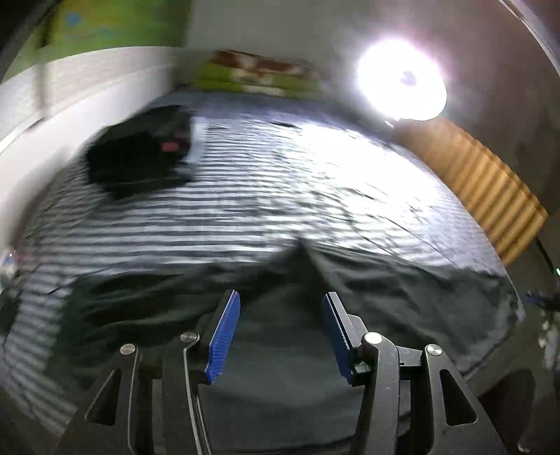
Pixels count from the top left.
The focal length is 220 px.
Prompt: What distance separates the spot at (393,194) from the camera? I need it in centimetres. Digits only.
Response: 53.2

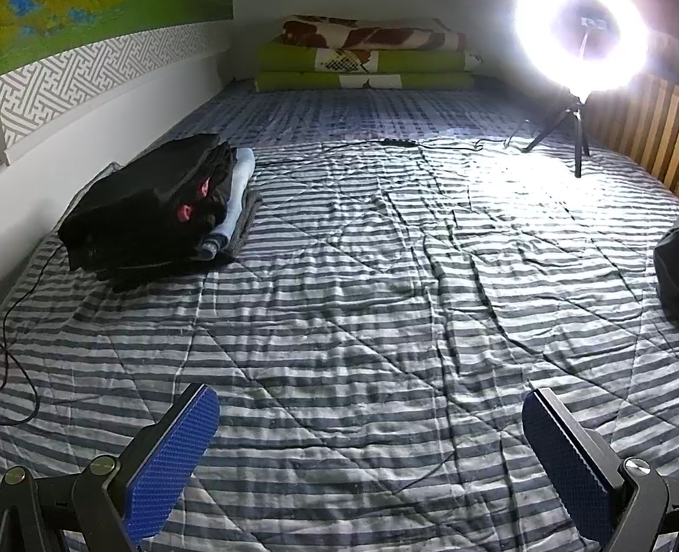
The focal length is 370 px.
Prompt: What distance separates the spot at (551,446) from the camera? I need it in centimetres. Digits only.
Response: 8.4

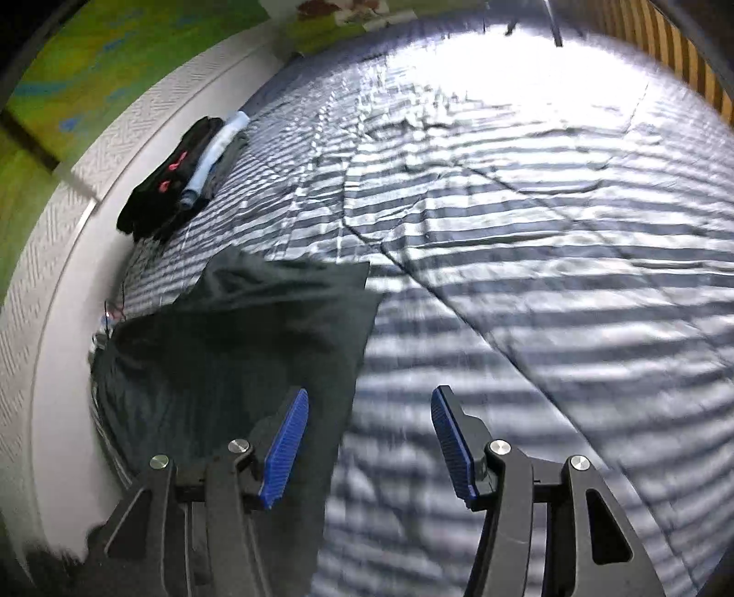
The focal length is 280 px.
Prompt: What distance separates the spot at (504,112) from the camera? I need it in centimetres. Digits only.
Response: 21.7

